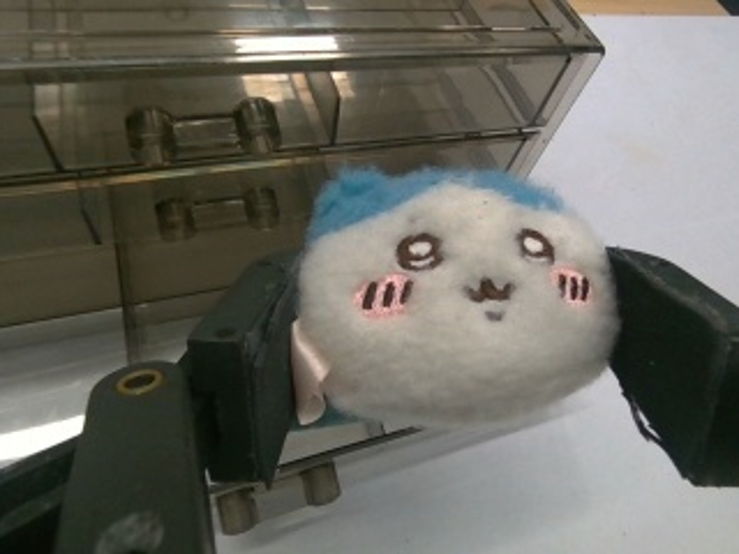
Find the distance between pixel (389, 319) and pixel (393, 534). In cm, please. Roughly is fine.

12 cm

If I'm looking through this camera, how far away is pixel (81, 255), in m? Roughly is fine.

0.19 m

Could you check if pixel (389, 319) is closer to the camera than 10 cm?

yes

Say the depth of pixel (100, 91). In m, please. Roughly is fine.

0.12 m

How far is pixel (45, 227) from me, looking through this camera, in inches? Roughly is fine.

6 in

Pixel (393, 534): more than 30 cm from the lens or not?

no

